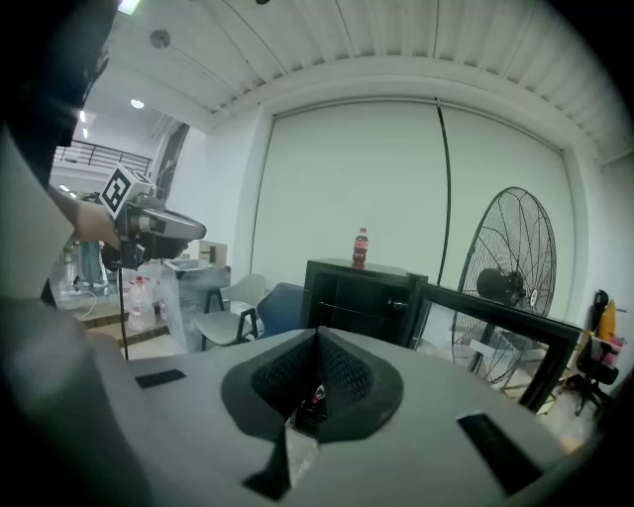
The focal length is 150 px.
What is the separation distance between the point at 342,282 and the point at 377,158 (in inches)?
40.12

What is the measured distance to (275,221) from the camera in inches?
54.12

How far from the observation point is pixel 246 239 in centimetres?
142.5

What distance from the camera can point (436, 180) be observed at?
872 millimetres

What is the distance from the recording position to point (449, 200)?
849mm

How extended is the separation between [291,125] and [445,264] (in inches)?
75.66

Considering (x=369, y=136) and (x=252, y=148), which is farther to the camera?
(x=252, y=148)

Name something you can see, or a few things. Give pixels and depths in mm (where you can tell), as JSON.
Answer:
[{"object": "fridge", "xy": [357, 298]}, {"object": "bottle", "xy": [359, 249], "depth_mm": 637}]

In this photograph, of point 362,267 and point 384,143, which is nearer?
point 362,267

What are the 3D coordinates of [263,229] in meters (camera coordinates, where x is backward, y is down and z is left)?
(-1.436, -0.254, 0.540)

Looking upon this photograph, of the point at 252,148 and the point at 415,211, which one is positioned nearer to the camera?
the point at 415,211

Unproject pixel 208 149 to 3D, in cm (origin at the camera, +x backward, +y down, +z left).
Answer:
(-154.1, -146.2, 149.9)

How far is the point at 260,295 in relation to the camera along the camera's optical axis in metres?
1.223

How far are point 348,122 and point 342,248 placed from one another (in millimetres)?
1155

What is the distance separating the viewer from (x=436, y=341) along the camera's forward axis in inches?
10.91

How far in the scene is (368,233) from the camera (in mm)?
1084

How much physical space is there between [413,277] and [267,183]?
1.507 m

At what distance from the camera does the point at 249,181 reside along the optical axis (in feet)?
4.315
